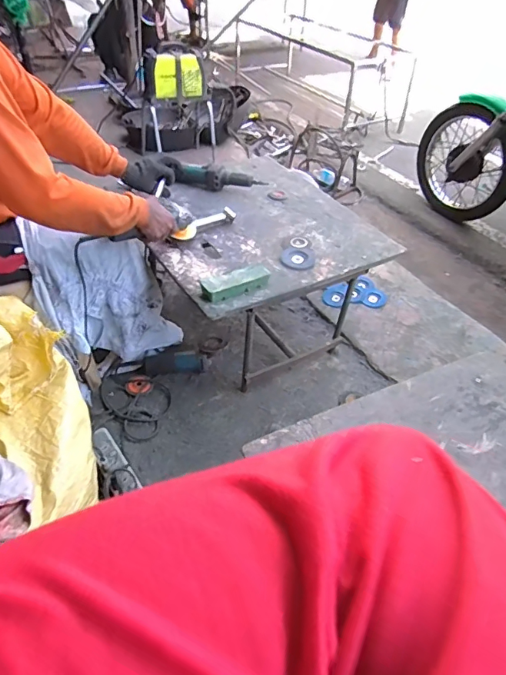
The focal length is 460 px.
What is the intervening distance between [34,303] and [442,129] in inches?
83.44

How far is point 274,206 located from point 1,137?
33.71 inches

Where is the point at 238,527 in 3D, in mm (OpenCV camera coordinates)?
(-4, 50, 122)

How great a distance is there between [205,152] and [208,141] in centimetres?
5.9

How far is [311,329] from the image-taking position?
5.463 ft

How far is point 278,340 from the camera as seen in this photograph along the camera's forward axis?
4.826ft

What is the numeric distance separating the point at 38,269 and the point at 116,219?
22.2cm

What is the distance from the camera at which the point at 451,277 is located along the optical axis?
2.117m

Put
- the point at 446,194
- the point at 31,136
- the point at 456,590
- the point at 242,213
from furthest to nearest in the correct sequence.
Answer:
the point at 446,194
the point at 242,213
the point at 31,136
the point at 456,590

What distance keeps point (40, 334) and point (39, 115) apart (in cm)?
57.6

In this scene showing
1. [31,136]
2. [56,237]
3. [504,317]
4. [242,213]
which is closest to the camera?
[31,136]

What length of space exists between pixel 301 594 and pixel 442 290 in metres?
2.135

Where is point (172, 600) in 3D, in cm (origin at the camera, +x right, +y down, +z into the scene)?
(-1.9, 6.1, 10.6)

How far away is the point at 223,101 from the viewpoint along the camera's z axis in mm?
2623

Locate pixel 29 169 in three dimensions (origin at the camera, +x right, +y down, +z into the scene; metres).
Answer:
(-0.422, -0.318, 0.873)

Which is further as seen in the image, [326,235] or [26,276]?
[326,235]

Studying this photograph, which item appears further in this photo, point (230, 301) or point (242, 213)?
point (242, 213)

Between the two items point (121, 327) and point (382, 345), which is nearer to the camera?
point (121, 327)

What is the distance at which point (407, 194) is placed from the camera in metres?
2.655

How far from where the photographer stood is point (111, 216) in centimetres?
102.6

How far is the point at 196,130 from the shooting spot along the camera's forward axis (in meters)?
2.648

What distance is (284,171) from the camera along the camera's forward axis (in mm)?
1734

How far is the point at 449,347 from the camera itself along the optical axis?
5.213 feet
